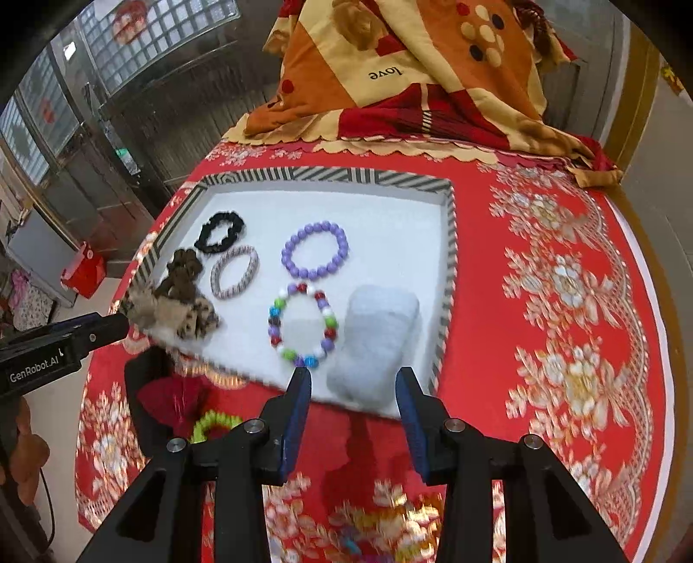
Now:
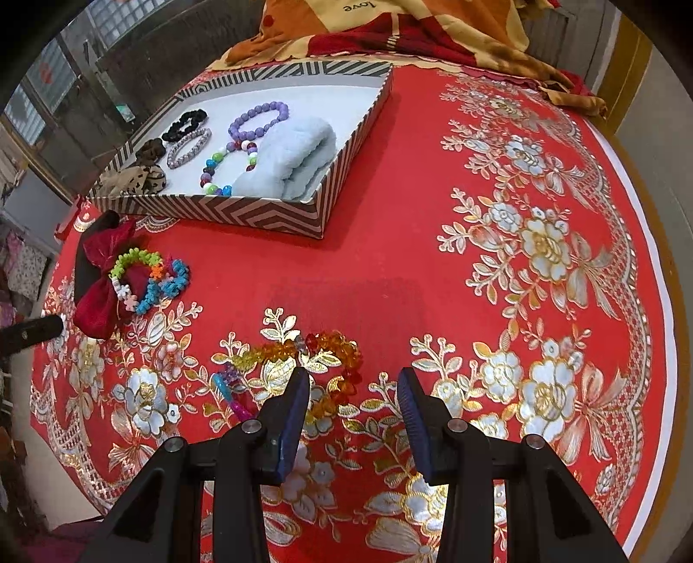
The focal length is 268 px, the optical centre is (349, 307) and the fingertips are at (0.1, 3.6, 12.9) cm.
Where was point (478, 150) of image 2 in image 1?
[533, 290]
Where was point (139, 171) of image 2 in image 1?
[186, 311]
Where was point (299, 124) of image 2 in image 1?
[392, 306]
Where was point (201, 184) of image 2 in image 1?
[273, 344]
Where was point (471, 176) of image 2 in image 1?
[530, 330]
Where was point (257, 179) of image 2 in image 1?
[364, 384]
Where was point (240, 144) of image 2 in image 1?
[304, 289]
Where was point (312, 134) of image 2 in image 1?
[408, 323]
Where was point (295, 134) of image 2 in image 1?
[391, 324]
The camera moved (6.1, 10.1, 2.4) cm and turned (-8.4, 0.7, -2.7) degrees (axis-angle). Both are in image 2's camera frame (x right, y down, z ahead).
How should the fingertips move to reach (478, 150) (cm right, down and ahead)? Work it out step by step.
Same point in image 1: (533, 290)
Lens distortion: too large to triangulate
Depth by eye ≈ 18.7 cm
Right of the camera ≈ 11.5 cm
Down from the camera ≈ -13.9 cm
From the fingertips = (right, down, depth) - fingertips = (11.5, -13.9, 18.7) - (0.1, 3.6, 12.9) = (11.4, -17.5, 5.8) cm
Between the fingers? no
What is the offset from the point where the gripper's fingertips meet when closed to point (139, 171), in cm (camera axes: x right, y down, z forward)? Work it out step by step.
Same point in image 1: (186, 311)
Lens distortion: too large to triangulate
Depth by eye ≈ 17.4 cm
Right of the camera ≈ -20.4 cm
Down from the camera ≈ -13.2 cm
From the fingertips = (right, down, depth) - fingertips = (-20.4, -13.2, 17.4) - (0.1, 3.6, 12.9) = (-20.5, -16.8, 4.5) cm
Between the fingers? no
